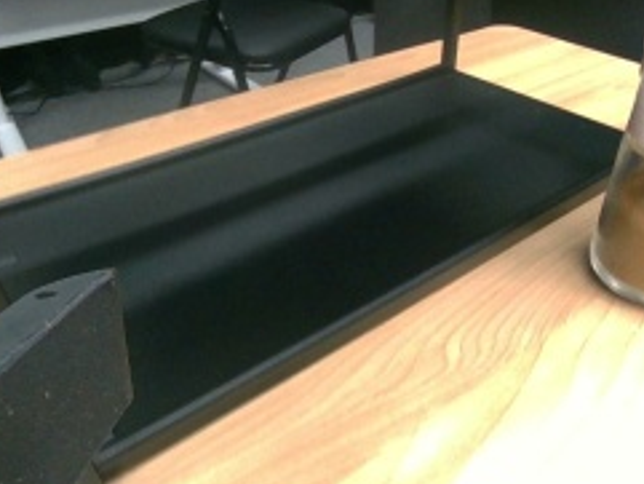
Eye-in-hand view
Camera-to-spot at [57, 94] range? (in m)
2.034
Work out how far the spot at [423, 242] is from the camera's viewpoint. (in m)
0.285
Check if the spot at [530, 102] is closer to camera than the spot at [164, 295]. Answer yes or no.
no
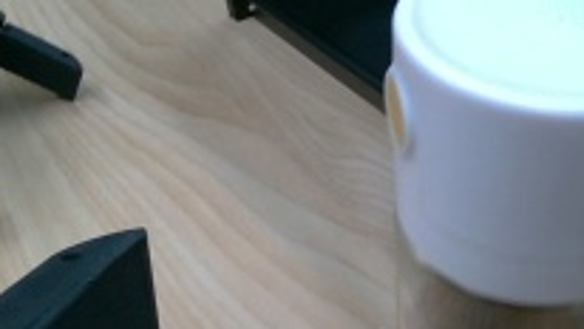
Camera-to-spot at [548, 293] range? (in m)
0.123
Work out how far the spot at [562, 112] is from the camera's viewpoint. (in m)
0.097
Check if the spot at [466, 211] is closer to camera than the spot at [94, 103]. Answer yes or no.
yes
